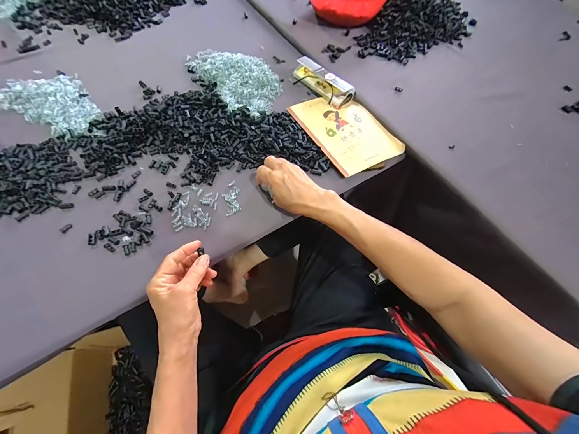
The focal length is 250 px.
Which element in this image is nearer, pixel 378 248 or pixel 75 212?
pixel 378 248

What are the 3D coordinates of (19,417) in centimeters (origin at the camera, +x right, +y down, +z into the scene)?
(-56.9, 42.3, 52.5)

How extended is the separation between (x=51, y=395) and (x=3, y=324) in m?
0.399

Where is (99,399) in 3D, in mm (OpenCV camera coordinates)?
(-519, 499, 681)

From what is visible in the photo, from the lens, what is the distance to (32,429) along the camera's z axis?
1.732 ft

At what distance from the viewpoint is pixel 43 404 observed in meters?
0.552

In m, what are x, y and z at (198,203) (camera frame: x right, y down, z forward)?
(-0.152, -0.023, 0.418)

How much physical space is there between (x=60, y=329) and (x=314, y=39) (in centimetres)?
79.6

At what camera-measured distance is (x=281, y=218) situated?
0.415m

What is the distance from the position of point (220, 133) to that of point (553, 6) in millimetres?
1210

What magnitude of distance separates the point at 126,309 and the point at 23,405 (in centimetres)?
46.2

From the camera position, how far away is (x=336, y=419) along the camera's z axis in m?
0.242

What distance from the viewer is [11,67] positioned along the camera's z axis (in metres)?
0.586

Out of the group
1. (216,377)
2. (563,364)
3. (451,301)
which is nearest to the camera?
(563,364)

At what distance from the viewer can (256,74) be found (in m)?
0.562

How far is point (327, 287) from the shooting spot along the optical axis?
0.462 meters

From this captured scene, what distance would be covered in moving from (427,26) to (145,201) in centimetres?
81.2

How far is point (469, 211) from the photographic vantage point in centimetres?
42.9

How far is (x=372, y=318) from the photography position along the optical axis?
1.401ft

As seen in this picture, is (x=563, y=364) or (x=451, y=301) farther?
(x=451, y=301)

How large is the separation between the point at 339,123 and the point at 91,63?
0.607m

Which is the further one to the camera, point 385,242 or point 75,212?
point 75,212

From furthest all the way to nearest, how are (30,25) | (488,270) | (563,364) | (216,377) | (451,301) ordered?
(30,25), (488,270), (216,377), (451,301), (563,364)
